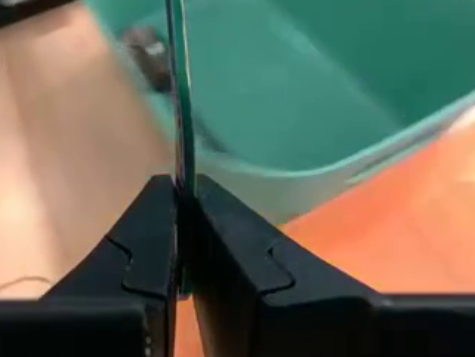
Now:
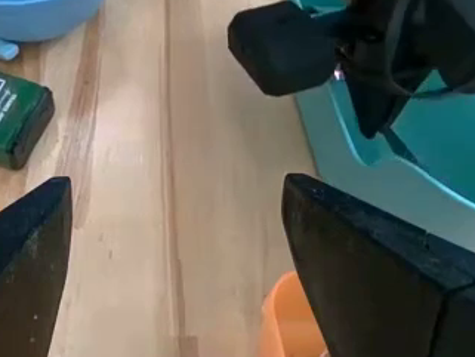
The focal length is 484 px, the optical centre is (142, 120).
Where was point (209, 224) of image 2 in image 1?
hidden
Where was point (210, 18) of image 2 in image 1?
[53, 68]
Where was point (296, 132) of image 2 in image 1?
[161, 142]
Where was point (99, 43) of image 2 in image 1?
out of view
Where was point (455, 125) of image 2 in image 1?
[294, 76]
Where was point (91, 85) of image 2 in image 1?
out of view
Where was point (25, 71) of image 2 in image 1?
out of view
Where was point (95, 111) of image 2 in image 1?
out of view
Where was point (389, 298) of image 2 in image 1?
on the gripper
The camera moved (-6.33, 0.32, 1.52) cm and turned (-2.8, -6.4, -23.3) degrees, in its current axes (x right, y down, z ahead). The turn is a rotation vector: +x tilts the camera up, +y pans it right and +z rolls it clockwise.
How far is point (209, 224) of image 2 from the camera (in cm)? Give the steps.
Same point in image 1: hidden, so can't triangulate
Depth ≈ 31.4 cm
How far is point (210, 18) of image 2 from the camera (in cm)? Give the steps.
Same point in image 1: (53, 68)
Lens distortion: small
Without the rotation = (53, 68) rotated by (2.8, 6.4, 23.3) degrees = (138, 25)
Parallax in x = 138 - 210 = -72 px
Pixels from centre = 138 - 142 = -4 px
Depth = (focal length · move right - pixels from centre · move ahead) / parallax = (484 · (-6.33) - (-4) · 1.52) / (-72) = (-3063.72 - (-6.08)) / (-72) = -3057.64 / (-72) = 42.5 cm
